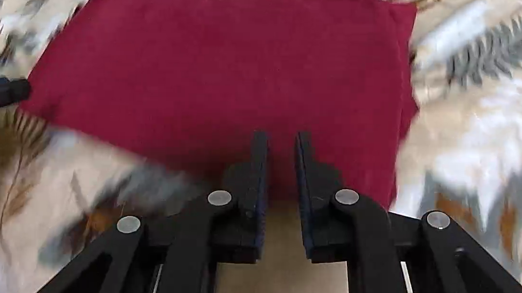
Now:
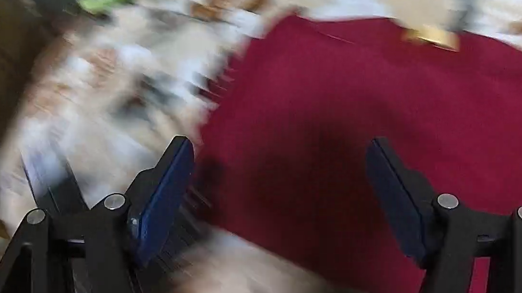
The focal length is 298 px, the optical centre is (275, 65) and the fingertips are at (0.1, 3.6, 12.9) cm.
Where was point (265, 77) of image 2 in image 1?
[101, 17]
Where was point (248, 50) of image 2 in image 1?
[89, 0]
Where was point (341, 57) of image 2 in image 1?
out of view
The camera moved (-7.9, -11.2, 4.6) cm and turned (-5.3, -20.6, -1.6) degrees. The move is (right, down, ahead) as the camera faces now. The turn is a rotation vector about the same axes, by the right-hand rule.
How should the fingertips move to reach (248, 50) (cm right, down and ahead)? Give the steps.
In image 1: (89, 0)
Lens distortion: too large to triangulate
Depth ≈ 36.8 cm
Right of the camera = (x − centre x) × depth ÷ focal length = (248 − 275) × 36.8 ÷ 298 = -3.3 cm
Down from the camera = (y − centre y) × depth ÷ focal length = (50 − 65) × 36.8 ÷ 298 = -1.9 cm
Offset = (right, down, depth) − fingertips = (-3.3, -1.9, 36.8) − (0.1, 3.6, 12.9) = (-3.4, -5.5, 23.9) cm
Is that point where the fingertips would close? no
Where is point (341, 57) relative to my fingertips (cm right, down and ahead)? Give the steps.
In image 1: out of view, so can't triangulate
Depth ≈ 31.6 cm
Right of the camera = (x − centre x) × depth ÷ focal length = (341 − 275) × 31.6 ÷ 298 = 7.0 cm
Down from the camera = (y − centre y) × depth ÷ focal length = (57 − 65) × 31.6 ÷ 298 = -0.8 cm
Offset = (right, down, depth) − fingertips = (7.0, -0.8, 31.6) − (0.1, 3.6, 12.9) = (6.9, -4.4, 18.7) cm
Is that point where the fingertips would close? no
